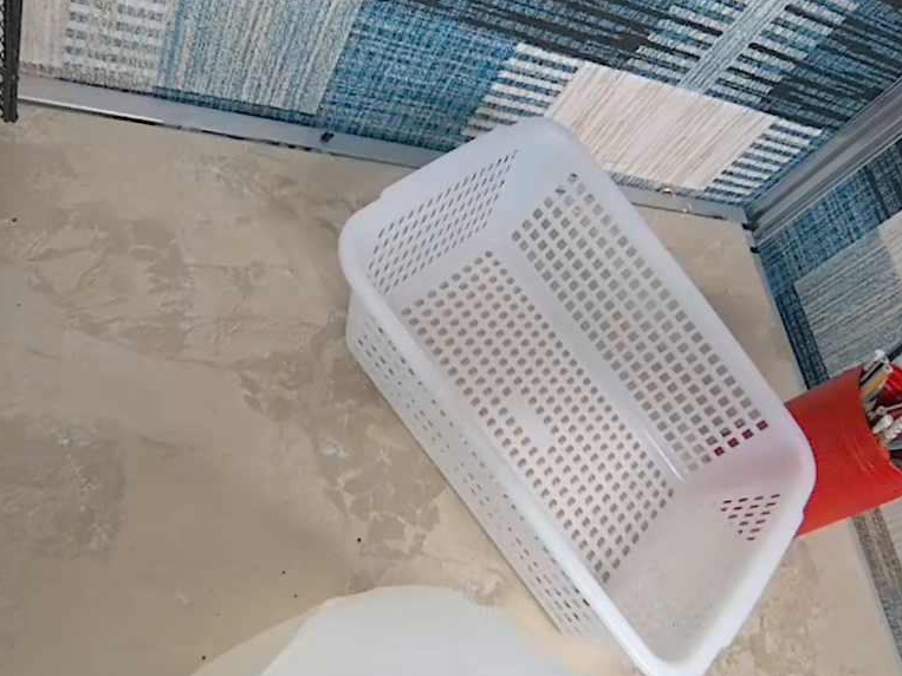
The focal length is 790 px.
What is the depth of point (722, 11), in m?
0.673
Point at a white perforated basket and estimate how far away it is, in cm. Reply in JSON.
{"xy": [536, 336], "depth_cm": 68.7}
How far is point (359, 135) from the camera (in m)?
0.701
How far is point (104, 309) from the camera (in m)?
0.521
